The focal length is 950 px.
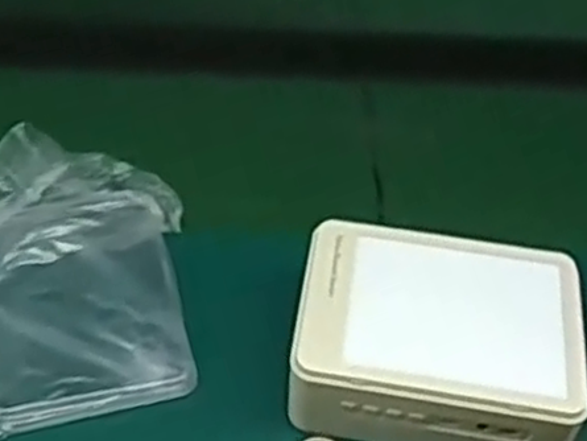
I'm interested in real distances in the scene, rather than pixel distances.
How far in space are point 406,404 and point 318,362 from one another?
47mm

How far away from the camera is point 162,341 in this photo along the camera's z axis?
514 mm

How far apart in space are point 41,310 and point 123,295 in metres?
0.046

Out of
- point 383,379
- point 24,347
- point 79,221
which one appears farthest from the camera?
point 79,221

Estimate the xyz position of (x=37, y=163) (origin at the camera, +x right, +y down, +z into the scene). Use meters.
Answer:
(-0.151, -0.034, 0.553)

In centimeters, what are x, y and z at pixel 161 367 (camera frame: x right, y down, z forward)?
(-7.0, 7.8, 50.4)

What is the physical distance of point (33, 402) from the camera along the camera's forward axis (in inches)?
18.94

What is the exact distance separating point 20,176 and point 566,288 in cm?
31.0

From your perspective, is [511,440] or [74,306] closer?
[511,440]

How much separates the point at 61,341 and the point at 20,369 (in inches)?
1.02

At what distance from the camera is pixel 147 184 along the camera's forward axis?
587mm

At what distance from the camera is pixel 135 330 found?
0.521 meters

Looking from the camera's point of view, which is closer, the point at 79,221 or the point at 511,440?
the point at 511,440

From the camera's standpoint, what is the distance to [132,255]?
0.548 m

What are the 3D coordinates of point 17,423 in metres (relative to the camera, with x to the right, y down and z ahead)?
(-0.139, 0.102, 0.474)

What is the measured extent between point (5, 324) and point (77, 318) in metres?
0.039

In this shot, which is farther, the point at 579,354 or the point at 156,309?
the point at 156,309

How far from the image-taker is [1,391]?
1.595 feet

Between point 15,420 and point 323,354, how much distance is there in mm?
160

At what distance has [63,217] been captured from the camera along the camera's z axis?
55.7cm

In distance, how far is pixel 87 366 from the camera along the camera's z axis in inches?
19.72

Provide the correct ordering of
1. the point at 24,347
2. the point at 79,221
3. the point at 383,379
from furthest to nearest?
the point at 79,221 > the point at 24,347 > the point at 383,379

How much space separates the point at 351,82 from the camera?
692mm
